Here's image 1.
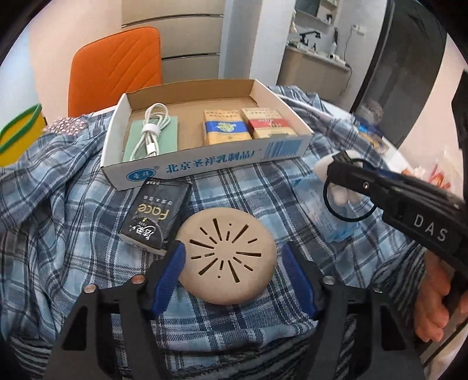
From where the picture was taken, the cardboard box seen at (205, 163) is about 18.0 cm away.
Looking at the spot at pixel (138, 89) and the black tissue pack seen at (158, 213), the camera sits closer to the black tissue pack seen at (158, 213).
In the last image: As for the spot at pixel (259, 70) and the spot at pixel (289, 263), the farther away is the spot at pixel (259, 70).
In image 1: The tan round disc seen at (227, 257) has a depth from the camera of 12.7 cm.
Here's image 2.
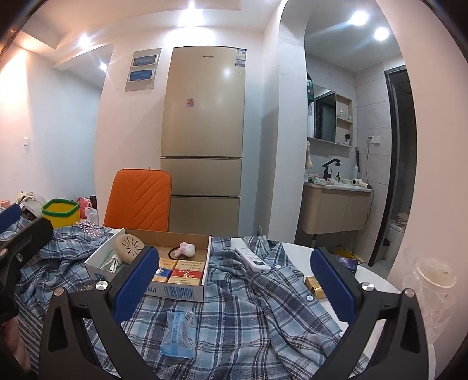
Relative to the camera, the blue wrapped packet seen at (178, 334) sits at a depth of 16.1 cm.
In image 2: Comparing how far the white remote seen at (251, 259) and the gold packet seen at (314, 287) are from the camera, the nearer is the gold packet.
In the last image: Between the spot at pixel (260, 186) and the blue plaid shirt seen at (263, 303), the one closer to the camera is the blue plaid shirt seen at (263, 303).
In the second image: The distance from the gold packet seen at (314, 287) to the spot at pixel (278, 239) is 111.9 cm.
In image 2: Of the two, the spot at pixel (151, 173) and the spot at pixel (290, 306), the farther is the spot at pixel (151, 173).
